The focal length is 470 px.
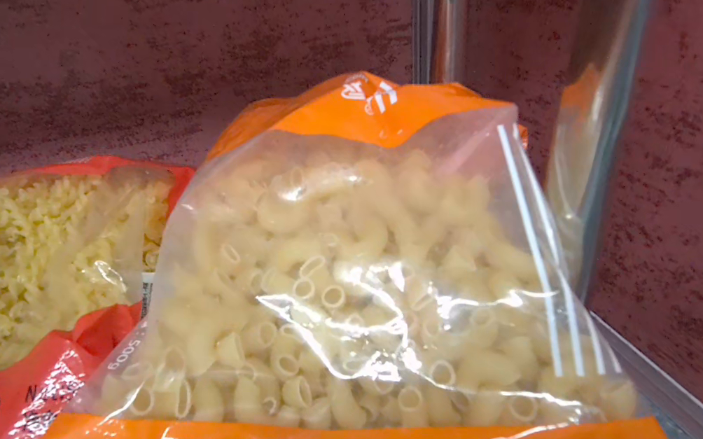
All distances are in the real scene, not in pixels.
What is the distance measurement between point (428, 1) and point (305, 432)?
0.42 m

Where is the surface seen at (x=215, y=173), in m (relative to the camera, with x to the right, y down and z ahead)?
(-0.054, -0.016, 0.182)

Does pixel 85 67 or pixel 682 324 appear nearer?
pixel 682 324

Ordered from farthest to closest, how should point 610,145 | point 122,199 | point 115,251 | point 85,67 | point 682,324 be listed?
point 85,67 → point 682,324 → point 122,199 → point 115,251 → point 610,145

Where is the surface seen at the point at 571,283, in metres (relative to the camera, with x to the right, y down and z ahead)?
(0.072, 0.020, 0.162)

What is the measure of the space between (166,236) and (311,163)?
60 mm

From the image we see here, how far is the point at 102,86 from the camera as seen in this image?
41.1 centimetres

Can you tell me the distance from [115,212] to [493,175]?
6.55 inches

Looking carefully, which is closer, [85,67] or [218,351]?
[218,351]

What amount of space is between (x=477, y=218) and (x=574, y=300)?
3.8 cm

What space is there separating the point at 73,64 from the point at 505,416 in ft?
1.39

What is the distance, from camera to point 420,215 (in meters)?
0.17

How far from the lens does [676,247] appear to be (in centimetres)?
30.4

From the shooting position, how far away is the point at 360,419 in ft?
0.46

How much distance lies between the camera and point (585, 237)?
15.7 centimetres

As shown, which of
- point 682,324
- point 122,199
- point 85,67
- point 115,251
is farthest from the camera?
point 85,67

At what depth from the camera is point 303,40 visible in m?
0.46

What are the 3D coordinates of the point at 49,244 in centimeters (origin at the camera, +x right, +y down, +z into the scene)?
(-14.1, 1.1, 20.8)

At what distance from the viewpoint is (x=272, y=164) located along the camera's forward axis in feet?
0.60

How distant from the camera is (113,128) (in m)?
0.43

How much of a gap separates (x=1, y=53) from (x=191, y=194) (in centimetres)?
32.3

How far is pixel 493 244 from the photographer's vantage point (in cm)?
16.0
